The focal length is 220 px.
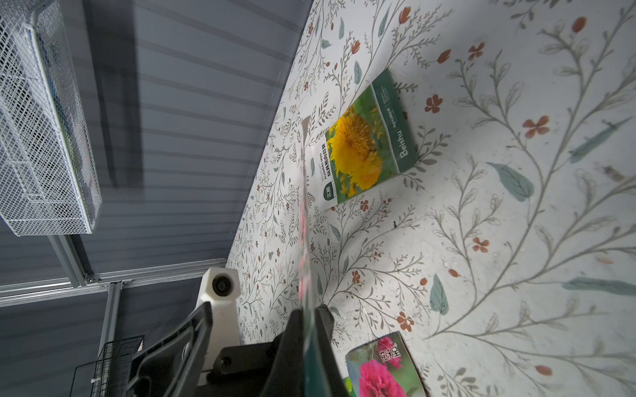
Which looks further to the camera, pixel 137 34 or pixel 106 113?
pixel 106 113

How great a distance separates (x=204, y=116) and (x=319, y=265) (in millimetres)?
412

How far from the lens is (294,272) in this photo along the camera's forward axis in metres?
0.439

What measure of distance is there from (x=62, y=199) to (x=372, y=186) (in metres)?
0.552

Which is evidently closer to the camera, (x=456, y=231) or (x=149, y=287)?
(x=456, y=231)

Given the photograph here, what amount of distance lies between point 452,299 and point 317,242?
213 mm

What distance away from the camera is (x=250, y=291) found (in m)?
0.659

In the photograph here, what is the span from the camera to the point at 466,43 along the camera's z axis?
0.637 feet

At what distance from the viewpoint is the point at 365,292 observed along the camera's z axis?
283mm

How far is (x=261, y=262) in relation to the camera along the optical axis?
59.4 cm

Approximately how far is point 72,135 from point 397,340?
0.545m

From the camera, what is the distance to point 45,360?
0.605 metres

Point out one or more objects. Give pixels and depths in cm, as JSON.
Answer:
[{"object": "yellow-flower seed packet", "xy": [365, 150], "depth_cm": 29.0}]

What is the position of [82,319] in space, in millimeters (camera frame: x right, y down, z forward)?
(-692, 359, 685)

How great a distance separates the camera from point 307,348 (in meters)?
0.072

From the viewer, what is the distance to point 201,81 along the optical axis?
0.471 m

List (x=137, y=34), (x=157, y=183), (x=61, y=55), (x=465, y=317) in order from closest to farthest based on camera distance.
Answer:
1. (x=465, y=317)
2. (x=61, y=55)
3. (x=137, y=34)
4. (x=157, y=183)

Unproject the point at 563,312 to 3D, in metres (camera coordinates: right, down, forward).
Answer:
(0.163, 0.070, 0.142)
